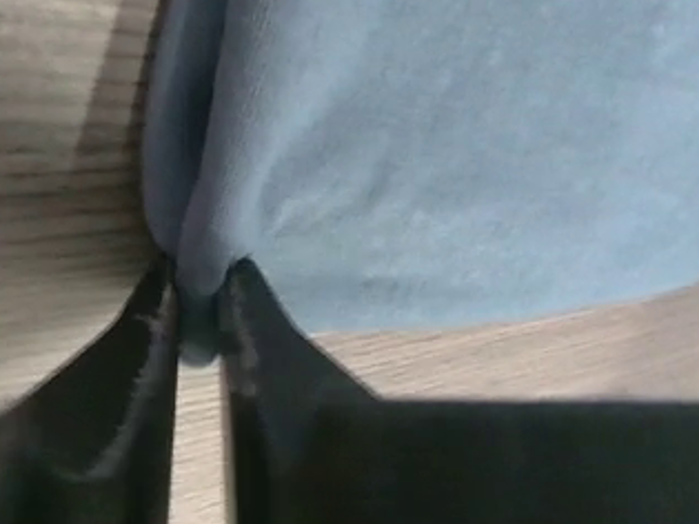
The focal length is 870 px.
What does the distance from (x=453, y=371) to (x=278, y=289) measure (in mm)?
90

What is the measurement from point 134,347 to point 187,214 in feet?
0.147

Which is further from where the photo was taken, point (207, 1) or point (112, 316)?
point (112, 316)

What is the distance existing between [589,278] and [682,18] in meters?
0.072

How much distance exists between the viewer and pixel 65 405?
3.26 inches

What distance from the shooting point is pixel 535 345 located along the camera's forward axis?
268mm

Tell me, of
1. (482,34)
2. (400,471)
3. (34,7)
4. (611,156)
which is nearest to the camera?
(400,471)

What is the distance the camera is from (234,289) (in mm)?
127

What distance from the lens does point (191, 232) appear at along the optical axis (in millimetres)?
141

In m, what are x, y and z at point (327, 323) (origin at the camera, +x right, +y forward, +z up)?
(-0.005, 0.181, -0.012)

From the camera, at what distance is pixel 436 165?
17.3cm

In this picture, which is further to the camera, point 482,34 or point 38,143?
point 482,34

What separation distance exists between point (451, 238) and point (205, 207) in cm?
6.8

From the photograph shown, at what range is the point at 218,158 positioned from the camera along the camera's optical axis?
5.31 inches

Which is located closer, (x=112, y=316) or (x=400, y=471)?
(x=400, y=471)

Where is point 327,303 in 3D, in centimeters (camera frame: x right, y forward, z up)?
(-0.5, 17.7, -0.8)

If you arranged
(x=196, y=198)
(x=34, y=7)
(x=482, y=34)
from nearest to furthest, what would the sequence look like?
(x=34, y=7) < (x=196, y=198) < (x=482, y=34)

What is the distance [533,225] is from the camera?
20.9 centimetres

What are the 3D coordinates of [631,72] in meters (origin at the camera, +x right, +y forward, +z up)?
(0.062, 0.201, 0.043)

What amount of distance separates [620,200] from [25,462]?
0.212 m

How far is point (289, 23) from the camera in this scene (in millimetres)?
128

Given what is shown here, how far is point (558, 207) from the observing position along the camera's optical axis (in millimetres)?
211

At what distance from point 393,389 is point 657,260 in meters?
0.097
